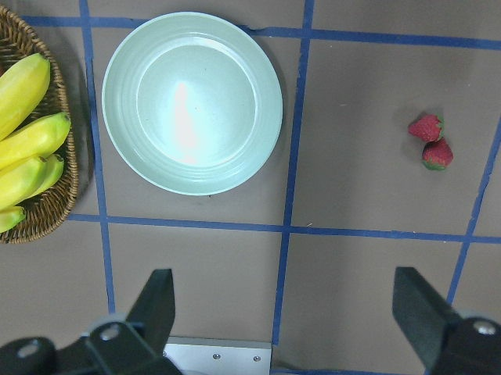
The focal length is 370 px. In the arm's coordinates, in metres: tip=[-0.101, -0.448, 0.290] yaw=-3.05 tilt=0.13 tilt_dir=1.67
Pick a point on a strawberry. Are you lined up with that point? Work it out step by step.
Strawberry: pixel (428, 128)
Where the gripper would land: (271, 142)
Offset right in the image ≈ 0.173 m
Offset up in the image ≈ 0.012 m
Image right, in the arm's axes = (cos(yaw), sin(yaw)) = (cos(-3.05), sin(-3.05)) = (-0.996, -0.091)
Image up, in the arm's axes = (-sin(yaw), cos(yaw)) = (0.091, -0.996)
Move = offset right × image right + offset up × image up = 0.173 × (-0.996, -0.091) + 0.012 × (0.091, -0.996) = (-0.171, -0.028) m
New position = tip + move = (-0.101, -0.448) + (-0.171, -0.028) = (-0.272, -0.476) m
Length of the move = √((-0.171)² + (-0.028)²) = 0.173 m
Lined up (within 0.02 m)? 0.173 ≥ 0.02, so no
